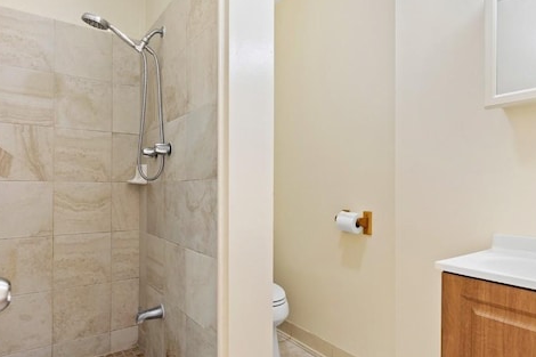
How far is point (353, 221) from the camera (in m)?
1.82
